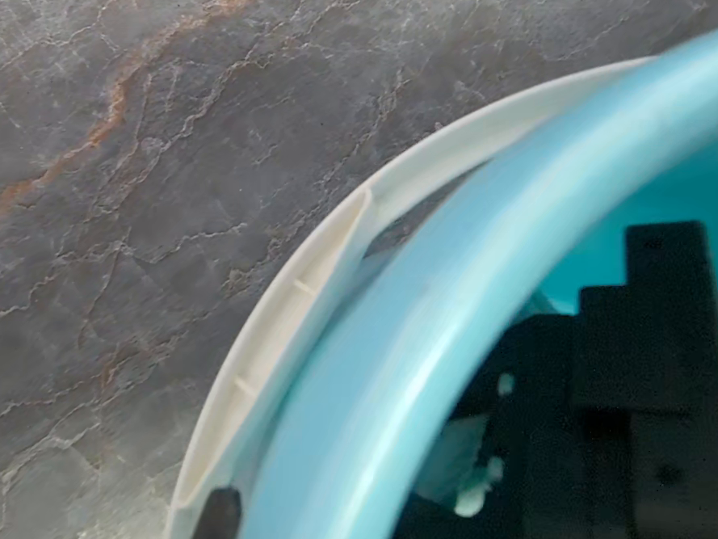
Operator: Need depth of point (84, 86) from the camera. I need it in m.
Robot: around 0.233 m
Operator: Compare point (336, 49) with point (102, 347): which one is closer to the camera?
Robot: point (102, 347)
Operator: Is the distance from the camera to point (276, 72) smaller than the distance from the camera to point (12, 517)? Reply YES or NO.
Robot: NO
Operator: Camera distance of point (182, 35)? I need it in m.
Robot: around 0.249 m
